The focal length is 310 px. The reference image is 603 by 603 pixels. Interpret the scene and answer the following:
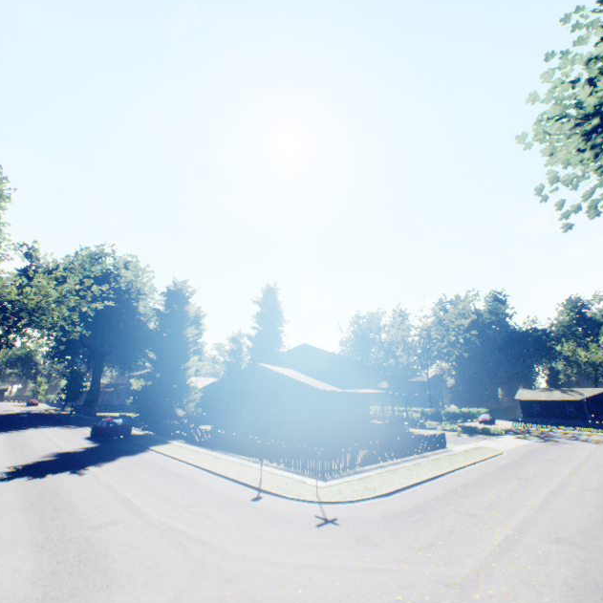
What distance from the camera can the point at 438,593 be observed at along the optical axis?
6115 mm

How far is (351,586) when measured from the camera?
20.6 ft

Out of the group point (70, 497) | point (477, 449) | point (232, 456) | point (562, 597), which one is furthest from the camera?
point (477, 449)

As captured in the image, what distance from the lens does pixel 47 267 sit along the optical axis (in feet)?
173

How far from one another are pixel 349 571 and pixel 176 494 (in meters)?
7.95

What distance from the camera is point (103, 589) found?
19.6 ft

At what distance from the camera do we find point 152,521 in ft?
30.4

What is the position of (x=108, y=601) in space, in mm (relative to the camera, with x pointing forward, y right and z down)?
(5629, -3580, 5576)

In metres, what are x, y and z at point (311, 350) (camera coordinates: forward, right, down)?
(37.51, 1.14, 6.10)

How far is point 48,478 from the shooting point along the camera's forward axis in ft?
44.8

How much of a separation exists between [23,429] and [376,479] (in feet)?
118

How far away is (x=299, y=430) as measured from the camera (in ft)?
82.1

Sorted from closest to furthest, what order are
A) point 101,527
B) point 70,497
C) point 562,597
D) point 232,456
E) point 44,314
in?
point 562,597
point 101,527
point 70,497
point 232,456
point 44,314

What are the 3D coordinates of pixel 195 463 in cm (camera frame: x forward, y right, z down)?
(1677, -585, 899)

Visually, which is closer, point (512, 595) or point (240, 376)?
point (512, 595)

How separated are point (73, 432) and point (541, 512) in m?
36.4

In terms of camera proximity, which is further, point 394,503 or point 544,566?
point 394,503

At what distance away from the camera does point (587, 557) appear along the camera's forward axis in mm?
7736

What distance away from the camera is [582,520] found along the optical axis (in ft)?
33.6

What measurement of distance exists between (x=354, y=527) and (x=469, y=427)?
1416 inches

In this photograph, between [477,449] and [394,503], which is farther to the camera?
[477,449]

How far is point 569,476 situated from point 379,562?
15.8 m

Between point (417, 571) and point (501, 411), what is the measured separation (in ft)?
297
